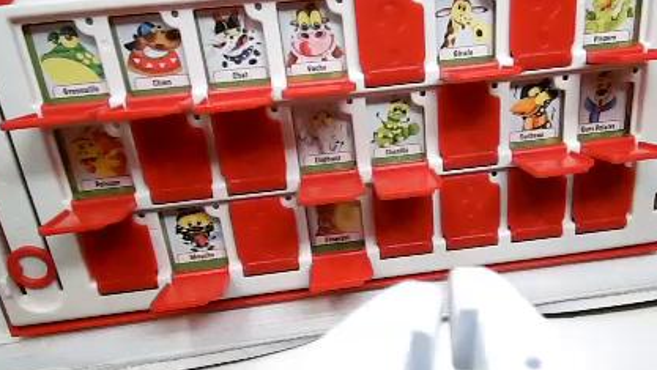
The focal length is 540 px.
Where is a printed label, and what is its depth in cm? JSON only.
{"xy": [63, 54], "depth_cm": 21.6}
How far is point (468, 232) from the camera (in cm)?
26.0
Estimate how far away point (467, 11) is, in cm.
23.0
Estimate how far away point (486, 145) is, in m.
0.245
